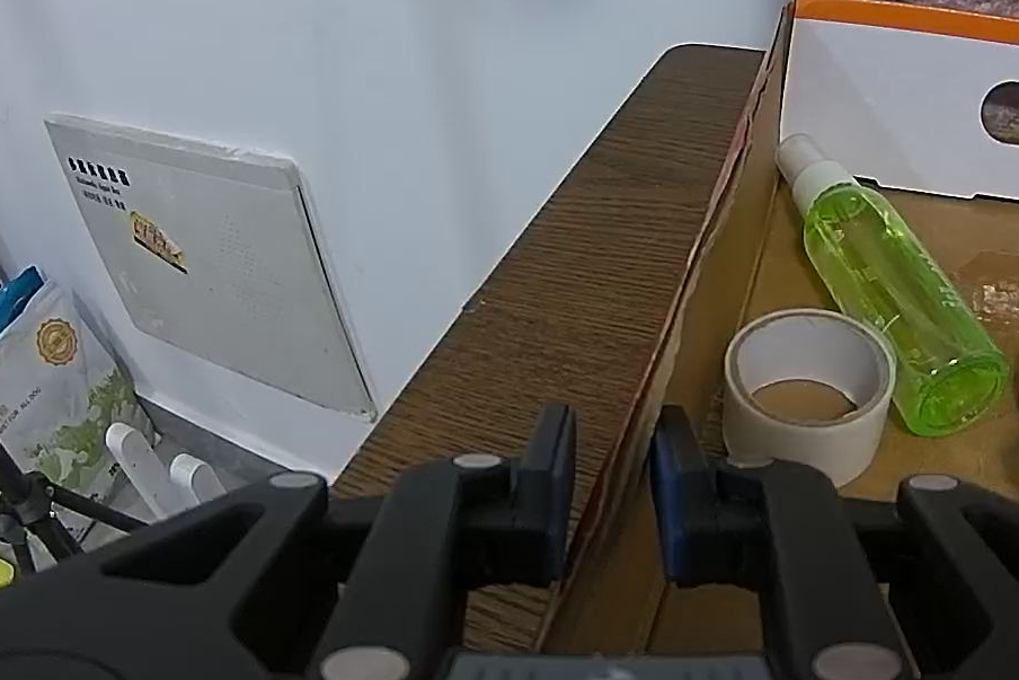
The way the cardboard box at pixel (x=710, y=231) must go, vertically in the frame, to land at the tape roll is down.
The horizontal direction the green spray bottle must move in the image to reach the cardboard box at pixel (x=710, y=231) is left.
